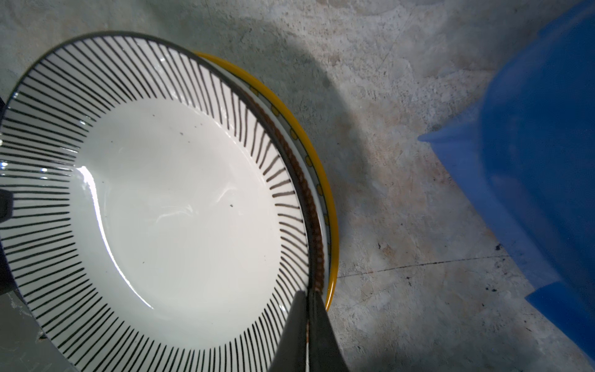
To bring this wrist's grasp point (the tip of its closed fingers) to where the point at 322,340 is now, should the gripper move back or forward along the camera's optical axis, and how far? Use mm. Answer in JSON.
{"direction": "back", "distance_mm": 28}

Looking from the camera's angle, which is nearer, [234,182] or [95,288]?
[234,182]

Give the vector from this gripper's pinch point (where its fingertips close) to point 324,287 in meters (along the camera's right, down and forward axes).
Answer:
(0.010, -0.006, 0.001)

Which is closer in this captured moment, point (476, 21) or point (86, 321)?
point (476, 21)

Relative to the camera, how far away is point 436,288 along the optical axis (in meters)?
0.14

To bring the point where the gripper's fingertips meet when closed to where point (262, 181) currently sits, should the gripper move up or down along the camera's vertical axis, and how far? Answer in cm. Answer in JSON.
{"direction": "up", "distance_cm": 5.1}

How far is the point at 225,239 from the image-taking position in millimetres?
131

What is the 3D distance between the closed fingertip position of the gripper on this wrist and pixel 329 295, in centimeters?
1.9

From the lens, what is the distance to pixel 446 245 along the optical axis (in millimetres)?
130

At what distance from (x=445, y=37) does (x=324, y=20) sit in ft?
0.23

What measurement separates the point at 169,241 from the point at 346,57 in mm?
161

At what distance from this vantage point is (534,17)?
4.16 inches

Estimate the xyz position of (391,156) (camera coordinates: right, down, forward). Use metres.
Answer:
(0.053, -0.016, 0.131)

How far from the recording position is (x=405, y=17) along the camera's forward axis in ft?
0.39

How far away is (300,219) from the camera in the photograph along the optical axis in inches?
4.10

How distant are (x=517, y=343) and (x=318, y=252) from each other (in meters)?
0.15

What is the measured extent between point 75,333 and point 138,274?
0.140 ft

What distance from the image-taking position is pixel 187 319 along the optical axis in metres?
0.14

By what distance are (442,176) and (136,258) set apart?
0.21 m

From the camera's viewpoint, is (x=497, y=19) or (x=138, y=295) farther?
(x=138, y=295)

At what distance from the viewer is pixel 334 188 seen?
141 millimetres

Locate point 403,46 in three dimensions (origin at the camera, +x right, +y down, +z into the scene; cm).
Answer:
(5.6, -7.4, 12.1)

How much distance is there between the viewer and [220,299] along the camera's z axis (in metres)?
0.14

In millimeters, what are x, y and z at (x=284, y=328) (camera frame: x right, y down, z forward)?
(-7, 44, 67)

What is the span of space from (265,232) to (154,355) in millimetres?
111
